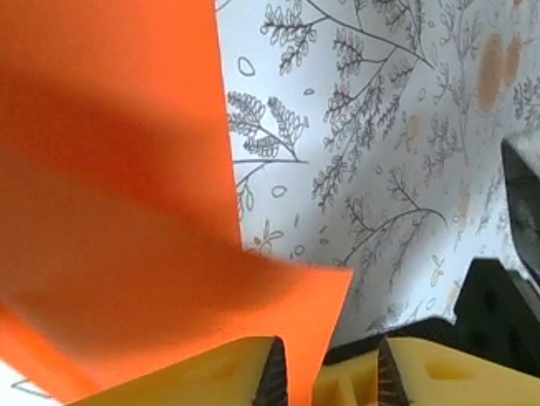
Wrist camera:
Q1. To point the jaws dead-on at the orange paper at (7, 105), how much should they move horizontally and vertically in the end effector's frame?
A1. left by 4.5 cm, up by 3.6 cm

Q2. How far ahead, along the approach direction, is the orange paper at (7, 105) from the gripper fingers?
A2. 1.2 cm

